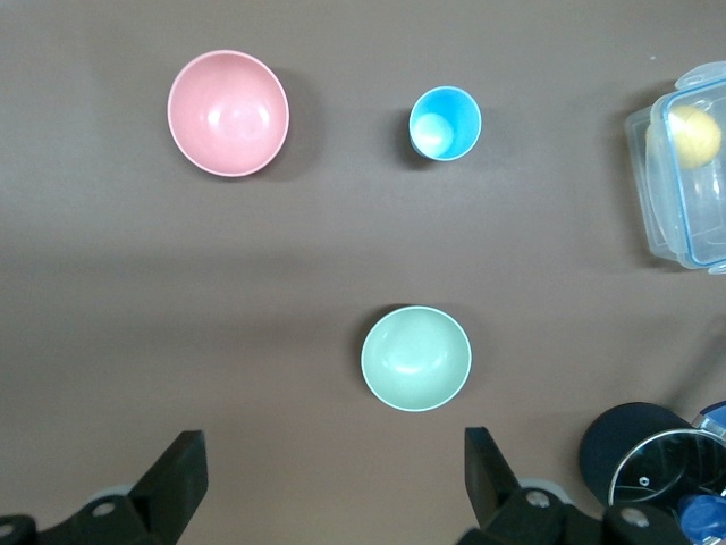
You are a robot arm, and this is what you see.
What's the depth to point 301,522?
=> approx. 0.621m
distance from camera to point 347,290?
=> approx. 0.570m
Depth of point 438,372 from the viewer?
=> approx. 0.568m
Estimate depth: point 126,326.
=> approx. 0.571m
